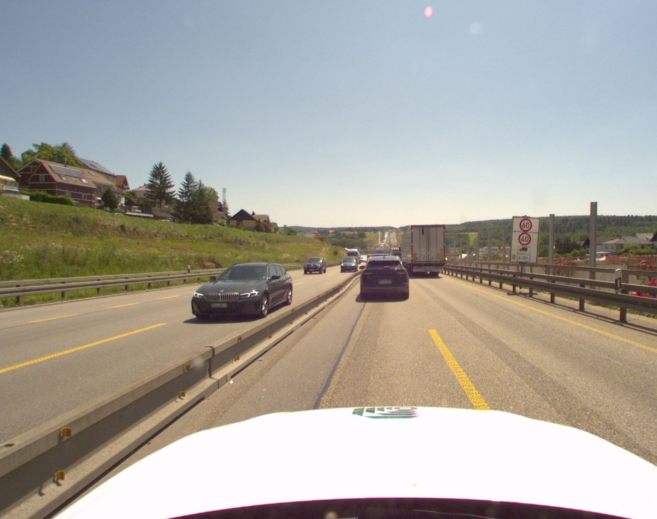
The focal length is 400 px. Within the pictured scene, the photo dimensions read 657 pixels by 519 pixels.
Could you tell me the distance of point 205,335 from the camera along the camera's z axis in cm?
861

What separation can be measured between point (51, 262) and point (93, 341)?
59.8 ft

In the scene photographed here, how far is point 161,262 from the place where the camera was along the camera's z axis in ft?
113

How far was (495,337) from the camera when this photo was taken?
7.19 meters

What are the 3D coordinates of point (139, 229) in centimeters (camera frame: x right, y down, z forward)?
(-3216, -528, 7499)

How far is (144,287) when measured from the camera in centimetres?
2313

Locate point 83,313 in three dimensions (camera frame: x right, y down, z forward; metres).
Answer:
(-7.29, 1.62, 13.28)

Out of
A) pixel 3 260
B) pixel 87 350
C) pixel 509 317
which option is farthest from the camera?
pixel 3 260

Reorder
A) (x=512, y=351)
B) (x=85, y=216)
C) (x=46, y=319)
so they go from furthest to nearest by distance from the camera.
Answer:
(x=85, y=216) → (x=46, y=319) → (x=512, y=351)

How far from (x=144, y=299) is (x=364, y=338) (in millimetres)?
12920

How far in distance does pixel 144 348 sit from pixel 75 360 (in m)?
0.98

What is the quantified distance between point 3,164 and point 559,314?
8895 cm

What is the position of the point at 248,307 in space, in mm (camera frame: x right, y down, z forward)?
(-2075, 1297, 11292)

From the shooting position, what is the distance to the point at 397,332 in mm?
8171

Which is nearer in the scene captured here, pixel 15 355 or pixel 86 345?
pixel 15 355

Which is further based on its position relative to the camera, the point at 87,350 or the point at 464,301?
the point at 464,301

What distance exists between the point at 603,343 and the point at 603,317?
11.0ft

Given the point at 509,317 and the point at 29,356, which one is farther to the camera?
the point at 509,317

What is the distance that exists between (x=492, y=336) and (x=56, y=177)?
316ft

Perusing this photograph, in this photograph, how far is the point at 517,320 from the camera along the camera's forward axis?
8983 millimetres

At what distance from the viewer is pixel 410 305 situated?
12.5m

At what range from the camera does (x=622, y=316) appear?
8642mm

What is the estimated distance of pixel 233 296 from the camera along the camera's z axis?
1125 cm
